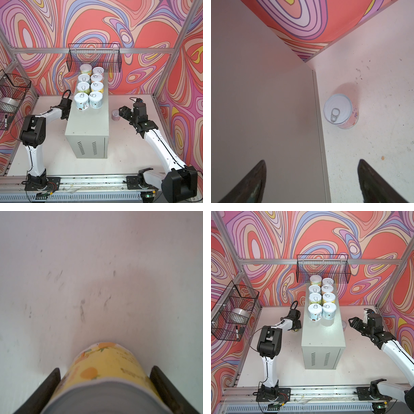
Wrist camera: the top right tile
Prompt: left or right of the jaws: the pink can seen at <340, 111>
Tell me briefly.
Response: That's right.

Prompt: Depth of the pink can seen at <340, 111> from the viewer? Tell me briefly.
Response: Estimated at 27.5 centimeters.

